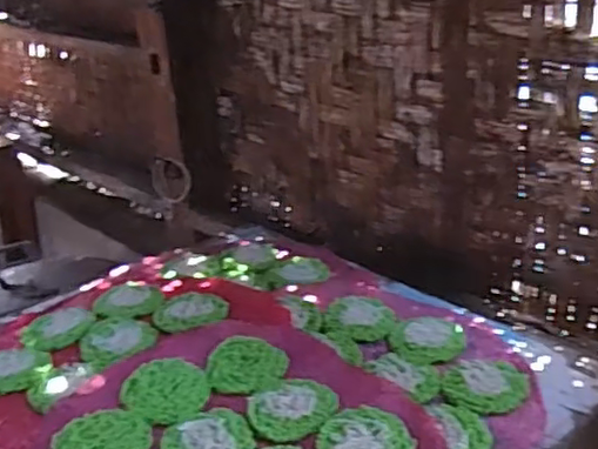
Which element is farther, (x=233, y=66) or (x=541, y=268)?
(x=233, y=66)

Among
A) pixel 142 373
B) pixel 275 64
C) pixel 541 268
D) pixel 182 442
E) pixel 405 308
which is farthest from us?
pixel 275 64

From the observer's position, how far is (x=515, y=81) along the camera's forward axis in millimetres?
920

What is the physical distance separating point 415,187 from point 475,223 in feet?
0.37

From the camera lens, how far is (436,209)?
3.610ft

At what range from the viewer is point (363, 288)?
892 mm

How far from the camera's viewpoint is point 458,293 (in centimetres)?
112.9

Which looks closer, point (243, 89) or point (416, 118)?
point (416, 118)

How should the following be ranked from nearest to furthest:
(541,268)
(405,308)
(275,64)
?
(405,308) → (541,268) → (275,64)

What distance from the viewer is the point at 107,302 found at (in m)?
0.88

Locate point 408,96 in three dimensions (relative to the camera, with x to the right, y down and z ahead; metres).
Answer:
(0.158, -0.184, 1.060)

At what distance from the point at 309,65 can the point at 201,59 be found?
282 mm

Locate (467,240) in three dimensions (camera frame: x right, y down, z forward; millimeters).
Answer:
(246, 23, 1070)

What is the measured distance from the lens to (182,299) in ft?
2.85

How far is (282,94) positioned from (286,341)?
1.968ft

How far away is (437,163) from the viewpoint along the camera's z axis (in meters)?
1.07

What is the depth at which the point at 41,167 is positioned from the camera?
2.08m

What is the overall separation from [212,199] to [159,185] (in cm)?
10.6

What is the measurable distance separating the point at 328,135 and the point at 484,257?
0.34 metres

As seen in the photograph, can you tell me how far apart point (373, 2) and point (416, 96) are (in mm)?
146

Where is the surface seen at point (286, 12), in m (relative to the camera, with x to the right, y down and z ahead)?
(-0.020, -0.338, 1.178)

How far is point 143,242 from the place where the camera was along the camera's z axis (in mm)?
1697
